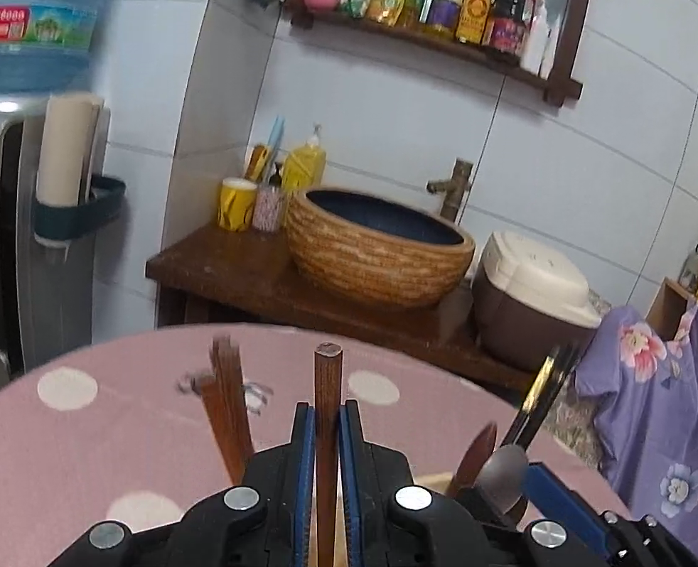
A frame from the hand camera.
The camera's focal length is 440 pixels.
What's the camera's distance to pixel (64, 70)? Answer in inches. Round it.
22 inches

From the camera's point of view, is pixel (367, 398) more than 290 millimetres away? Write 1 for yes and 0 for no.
1

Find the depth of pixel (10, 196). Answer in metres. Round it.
0.50 metres

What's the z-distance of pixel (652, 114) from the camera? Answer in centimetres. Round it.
93 centimetres

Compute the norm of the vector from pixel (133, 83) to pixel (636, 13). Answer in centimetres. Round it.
126 centimetres

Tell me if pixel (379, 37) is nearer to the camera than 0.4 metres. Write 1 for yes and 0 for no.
0

